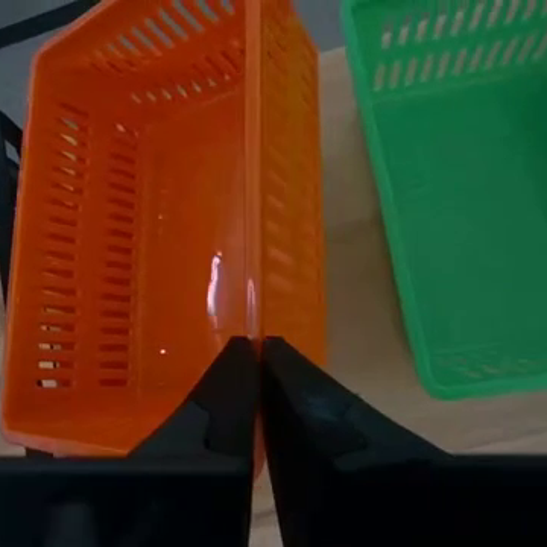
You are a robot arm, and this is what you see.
### If this photo were mirrored left to right, would the part of the green basket at (526, 96) end up on the right half?
no

### Compared with the right side of the image, does the left side show less or more of the green basket at (526, 96)?
less

